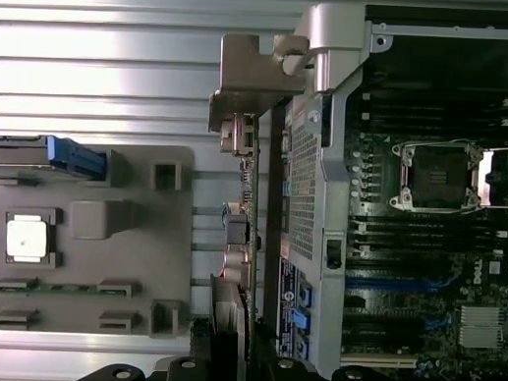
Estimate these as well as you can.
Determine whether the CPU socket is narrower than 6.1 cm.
nope

